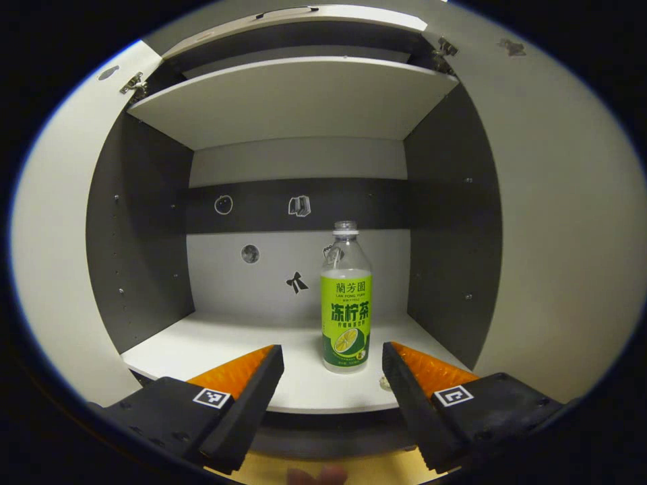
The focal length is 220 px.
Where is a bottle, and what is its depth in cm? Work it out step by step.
Position in the image: (346, 271)
Edges: (321, 297), (371, 297)
Span in the image = 371 − 321 = 50 px
Actual span ≈ 5.6 cm
Distance from the camera = focal length × actual span ÷ span in the image = 220 × 5.6 ÷ 50 = 24.6 cm
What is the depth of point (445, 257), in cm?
29.4
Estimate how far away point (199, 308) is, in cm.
43.6
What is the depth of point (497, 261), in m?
0.175
